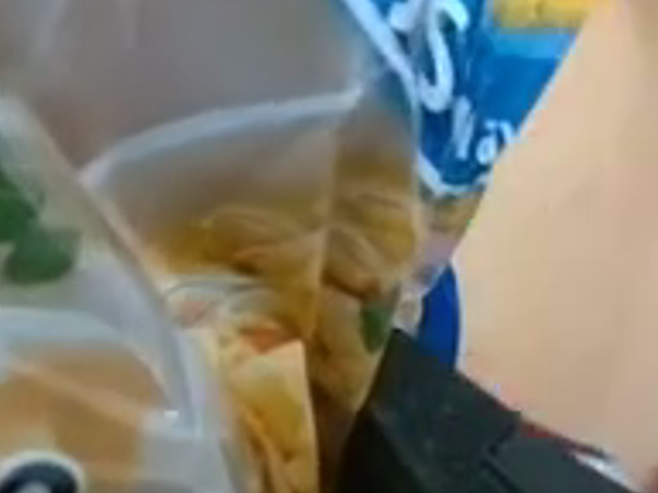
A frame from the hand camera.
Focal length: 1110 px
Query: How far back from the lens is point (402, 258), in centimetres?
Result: I'd say 8.0 centimetres.
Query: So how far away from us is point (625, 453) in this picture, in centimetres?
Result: The depth is 27.0 centimetres.
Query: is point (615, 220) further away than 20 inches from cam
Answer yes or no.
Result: No.
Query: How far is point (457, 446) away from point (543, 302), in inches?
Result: 7.5 inches or so.
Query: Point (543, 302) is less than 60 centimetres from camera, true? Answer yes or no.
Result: Yes.
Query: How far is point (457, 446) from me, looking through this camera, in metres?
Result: Roughly 0.075 metres from the viewpoint.
